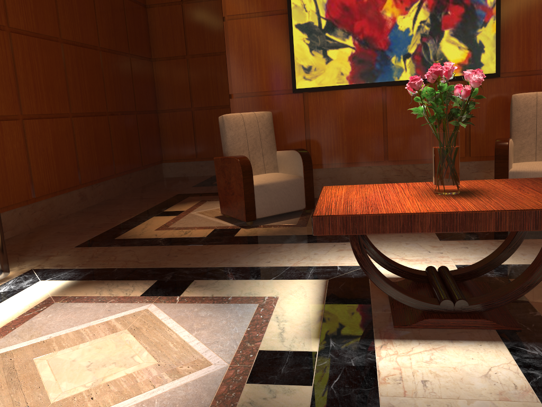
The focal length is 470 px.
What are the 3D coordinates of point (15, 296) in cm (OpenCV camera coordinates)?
(-150, 66, 276)

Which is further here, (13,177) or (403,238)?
(13,177)

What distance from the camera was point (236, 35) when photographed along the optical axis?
4.90 metres

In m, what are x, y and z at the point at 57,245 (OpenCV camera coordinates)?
(-1.75, 0.50, 3.85)

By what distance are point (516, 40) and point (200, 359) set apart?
421 centimetres

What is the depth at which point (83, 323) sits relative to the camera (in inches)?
91.3

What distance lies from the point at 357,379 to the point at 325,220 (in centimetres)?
61

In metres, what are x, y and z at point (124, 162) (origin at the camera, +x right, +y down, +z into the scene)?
(-1.98, -0.30, 6.35)

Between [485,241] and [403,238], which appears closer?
[485,241]

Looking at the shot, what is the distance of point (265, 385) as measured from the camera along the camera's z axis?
1.69 m

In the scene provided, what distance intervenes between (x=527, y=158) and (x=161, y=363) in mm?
3598

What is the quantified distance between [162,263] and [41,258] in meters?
1.03

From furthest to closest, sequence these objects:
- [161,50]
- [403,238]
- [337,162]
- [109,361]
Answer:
[161,50]
[337,162]
[403,238]
[109,361]

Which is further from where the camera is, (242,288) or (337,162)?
(337,162)

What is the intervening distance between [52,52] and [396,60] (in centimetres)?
354

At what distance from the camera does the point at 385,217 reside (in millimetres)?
1876

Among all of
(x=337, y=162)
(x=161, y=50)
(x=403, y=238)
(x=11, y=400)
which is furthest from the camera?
(x=161, y=50)

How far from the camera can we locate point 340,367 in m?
1.77

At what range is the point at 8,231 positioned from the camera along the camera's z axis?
4240 mm

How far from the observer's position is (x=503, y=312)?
2.09 metres

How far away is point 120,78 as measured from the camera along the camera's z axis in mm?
6340

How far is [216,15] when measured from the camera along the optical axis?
7066 millimetres

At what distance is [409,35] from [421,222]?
3221mm
